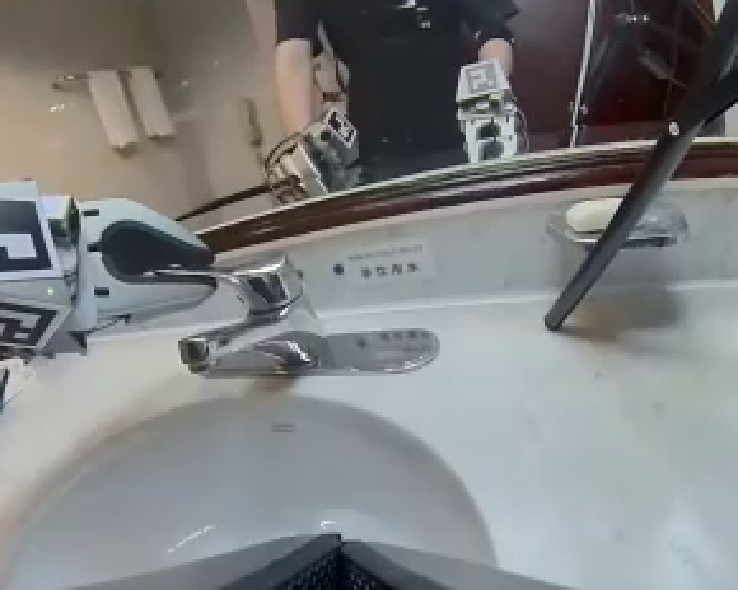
Prompt: Can you tell how far pixel (276, 347) is from the camera? I need it in cm. No need to be exact.
Response: 33

Prompt: Can you tell how far pixel (187, 90) is from the camera? I need it in cm. No need to be exact.
Response: 178

Prompt: Can you tell how far pixel (235, 176) is from the camera? I need it in cm. No need to be exact.
Response: 196

